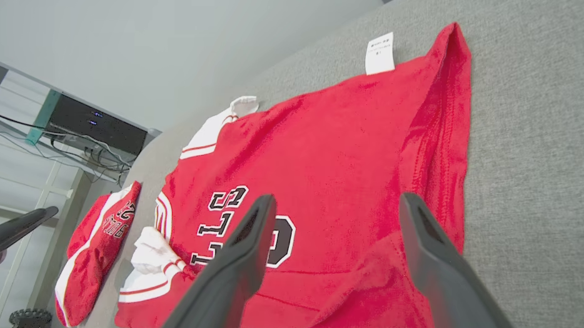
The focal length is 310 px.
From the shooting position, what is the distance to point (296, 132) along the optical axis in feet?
0.995

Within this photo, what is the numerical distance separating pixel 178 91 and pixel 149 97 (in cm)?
12.0

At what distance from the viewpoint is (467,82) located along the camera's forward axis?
0.202 meters

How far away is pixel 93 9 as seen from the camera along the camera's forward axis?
723 mm

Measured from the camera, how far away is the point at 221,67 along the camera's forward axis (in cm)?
84.3

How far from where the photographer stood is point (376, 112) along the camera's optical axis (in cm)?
24.2

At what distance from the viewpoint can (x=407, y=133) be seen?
0.208 m

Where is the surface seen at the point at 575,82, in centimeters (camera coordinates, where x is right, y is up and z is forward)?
(16.5, 4.8, 15.6)

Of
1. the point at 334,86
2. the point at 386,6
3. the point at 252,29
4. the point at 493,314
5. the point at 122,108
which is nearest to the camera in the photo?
the point at 493,314

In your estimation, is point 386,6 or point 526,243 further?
point 386,6

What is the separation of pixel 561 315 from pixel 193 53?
2.794 ft

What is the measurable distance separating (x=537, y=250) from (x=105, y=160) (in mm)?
1909

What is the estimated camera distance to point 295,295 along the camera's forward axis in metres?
0.220

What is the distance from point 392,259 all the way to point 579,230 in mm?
92

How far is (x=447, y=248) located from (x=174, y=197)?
0.405 meters

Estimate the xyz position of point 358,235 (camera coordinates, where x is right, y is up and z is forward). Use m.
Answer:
(0.045, -0.049, 0.209)

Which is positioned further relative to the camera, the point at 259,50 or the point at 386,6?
the point at 259,50

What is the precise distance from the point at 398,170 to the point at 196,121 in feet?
1.441

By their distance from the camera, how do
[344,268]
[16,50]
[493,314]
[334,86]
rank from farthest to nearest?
[16,50] > [334,86] > [344,268] > [493,314]

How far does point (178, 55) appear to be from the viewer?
0.827m

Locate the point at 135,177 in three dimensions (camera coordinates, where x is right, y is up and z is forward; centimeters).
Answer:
(-30.4, -2.7, 64.9)

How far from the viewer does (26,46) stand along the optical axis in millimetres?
876

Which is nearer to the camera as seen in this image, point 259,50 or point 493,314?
point 493,314
